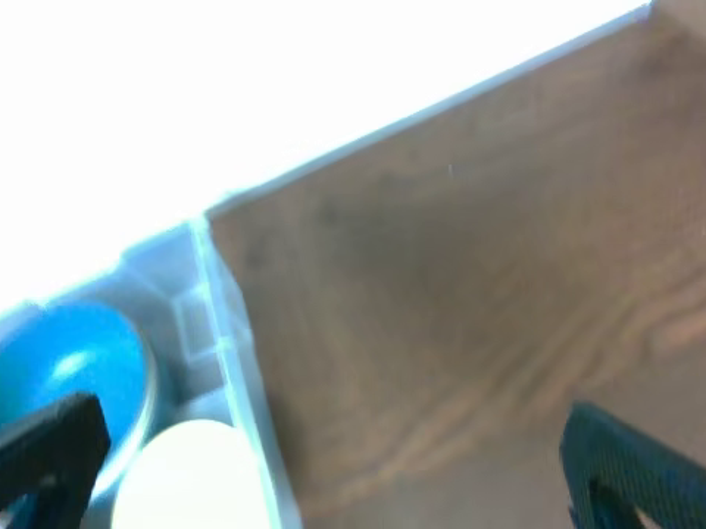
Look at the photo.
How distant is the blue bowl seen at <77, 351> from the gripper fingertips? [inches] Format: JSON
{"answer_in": 17.0}
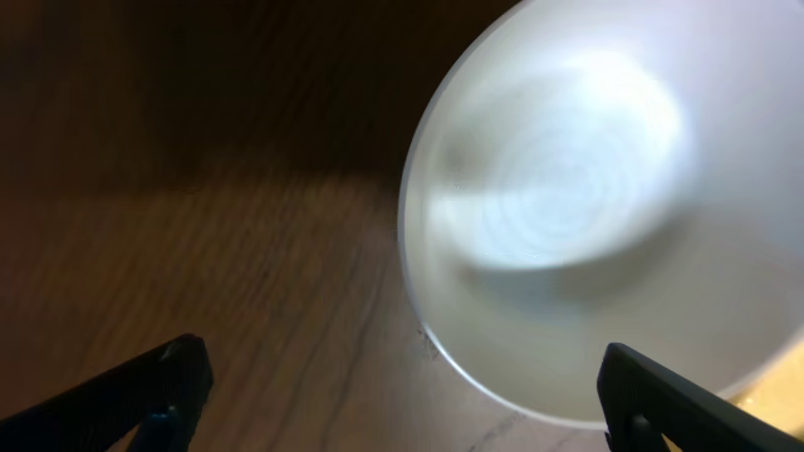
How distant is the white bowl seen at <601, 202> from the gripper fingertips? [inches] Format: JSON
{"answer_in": 3.9}
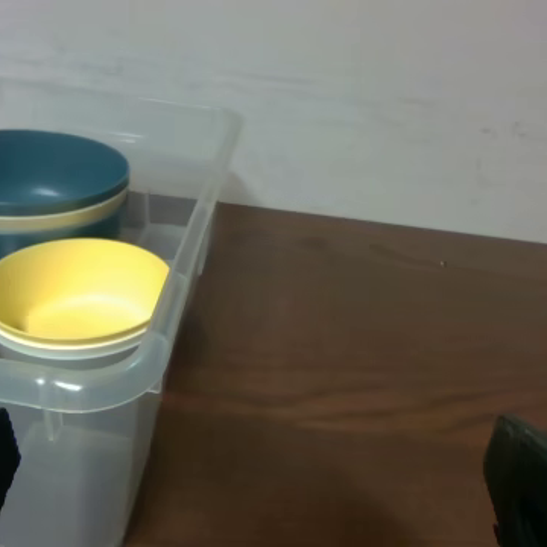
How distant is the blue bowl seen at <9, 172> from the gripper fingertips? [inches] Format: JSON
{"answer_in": 17.0}
